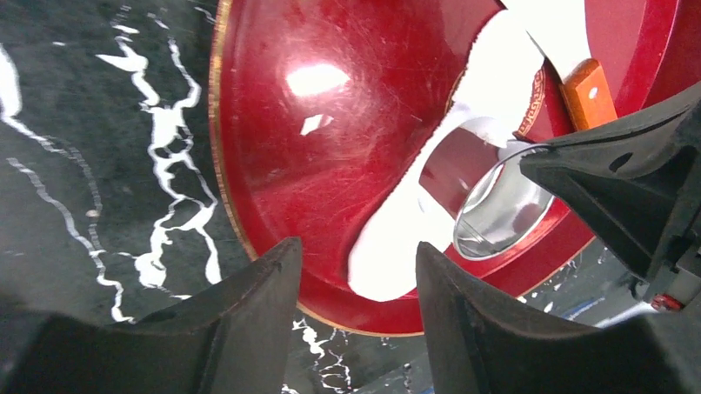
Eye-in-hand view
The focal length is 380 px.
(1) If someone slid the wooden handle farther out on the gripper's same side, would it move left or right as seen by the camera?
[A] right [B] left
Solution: A
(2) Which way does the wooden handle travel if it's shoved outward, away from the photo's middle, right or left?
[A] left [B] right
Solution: B
